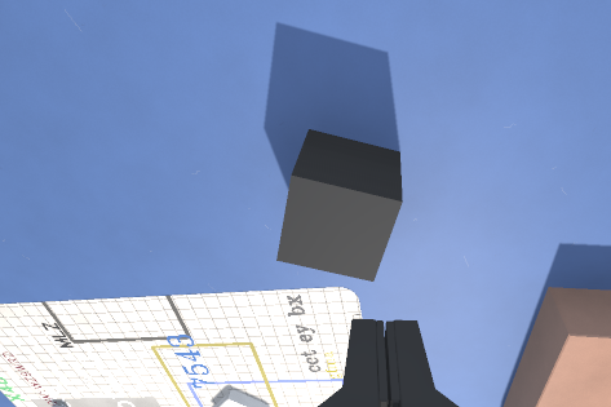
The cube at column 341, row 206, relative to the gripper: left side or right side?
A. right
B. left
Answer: B
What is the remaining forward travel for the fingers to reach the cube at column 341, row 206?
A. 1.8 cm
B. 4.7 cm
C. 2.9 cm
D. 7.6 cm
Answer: D
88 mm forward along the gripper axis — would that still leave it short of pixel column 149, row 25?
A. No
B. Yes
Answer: B
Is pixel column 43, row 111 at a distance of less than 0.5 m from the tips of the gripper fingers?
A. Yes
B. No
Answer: A
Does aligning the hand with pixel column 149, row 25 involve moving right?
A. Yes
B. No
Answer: B
